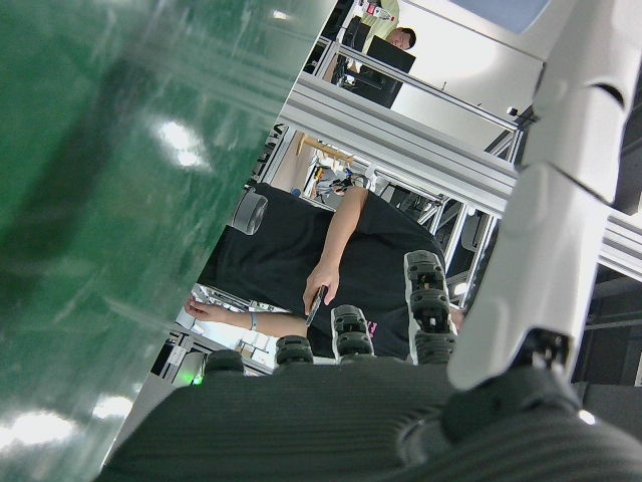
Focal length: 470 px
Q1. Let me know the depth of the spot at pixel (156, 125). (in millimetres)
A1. 139

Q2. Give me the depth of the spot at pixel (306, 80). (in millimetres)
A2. 540

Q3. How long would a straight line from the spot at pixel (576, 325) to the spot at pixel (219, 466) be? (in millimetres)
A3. 73

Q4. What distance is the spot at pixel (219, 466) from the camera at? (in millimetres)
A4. 88

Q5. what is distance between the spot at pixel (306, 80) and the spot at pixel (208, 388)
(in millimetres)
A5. 484

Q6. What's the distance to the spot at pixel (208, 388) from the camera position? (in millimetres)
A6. 110

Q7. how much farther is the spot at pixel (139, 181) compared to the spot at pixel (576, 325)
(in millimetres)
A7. 56

